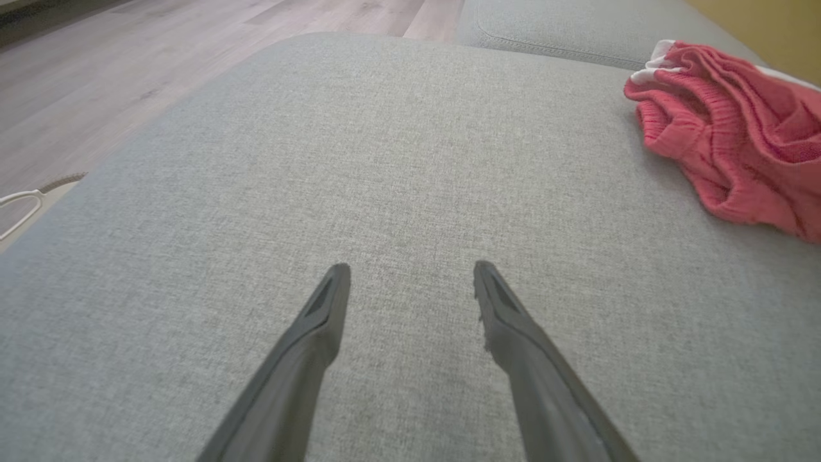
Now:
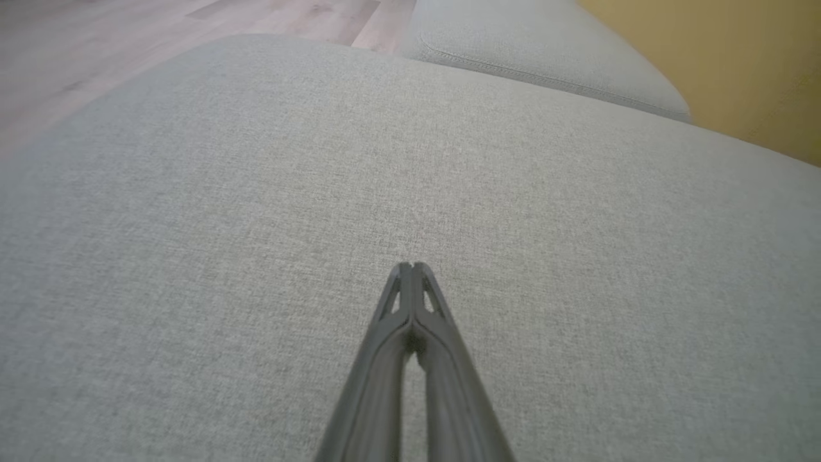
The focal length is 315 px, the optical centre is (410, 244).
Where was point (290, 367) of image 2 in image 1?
[383, 362]
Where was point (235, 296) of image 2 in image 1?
hidden
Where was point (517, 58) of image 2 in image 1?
[584, 39]
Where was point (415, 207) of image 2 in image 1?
[498, 199]
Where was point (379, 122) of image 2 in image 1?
[451, 112]
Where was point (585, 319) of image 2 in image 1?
[698, 324]
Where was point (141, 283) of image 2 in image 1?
[236, 275]
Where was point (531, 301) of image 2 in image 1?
[635, 302]
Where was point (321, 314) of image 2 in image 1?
[410, 309]
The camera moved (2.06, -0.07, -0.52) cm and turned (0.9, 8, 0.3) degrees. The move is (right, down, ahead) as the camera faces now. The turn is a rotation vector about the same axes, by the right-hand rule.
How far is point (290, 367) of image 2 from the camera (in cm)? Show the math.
Match in image 1: (383, 362)
Lens distortion: small
Without the rotation = (383, 362) rotated by (-0.9, -8, -0.3) degrees = (338, 371)
Parallax in x = 338 − 290 = 48 px
Pixels from centre = 338 − 410 = -72 px
Depth = (focal length × move right − pixels from centre × move ahead) ÷ parallax = (315 × 2.06 − (-72) × (-0.52)) ÷ 48 = (648.9 − 37.44) ÷ 48 = 611.46 ÷ 48 = 12.7 cm
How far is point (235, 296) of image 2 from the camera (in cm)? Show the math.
Match in image 1: hidden, so can't triangulate
Estimated depth ≈ 13.7 cm
